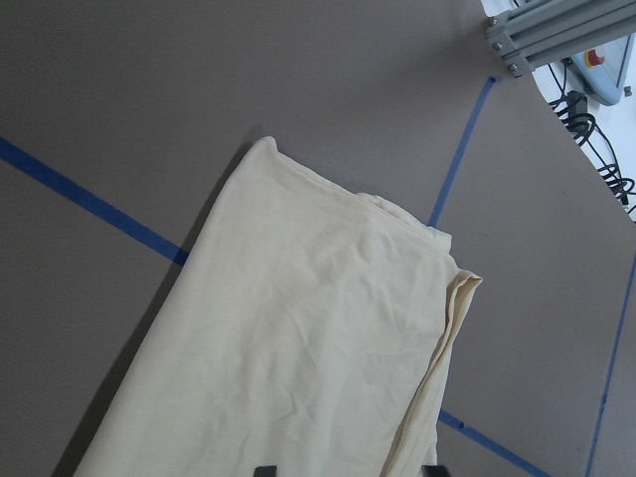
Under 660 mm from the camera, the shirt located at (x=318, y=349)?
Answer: Yes
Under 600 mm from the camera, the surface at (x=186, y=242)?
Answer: Yes
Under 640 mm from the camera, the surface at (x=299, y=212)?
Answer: Yes
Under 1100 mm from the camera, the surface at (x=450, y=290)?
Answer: Yes
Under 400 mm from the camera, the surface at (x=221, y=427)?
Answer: Yes
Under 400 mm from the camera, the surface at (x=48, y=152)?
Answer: Yes
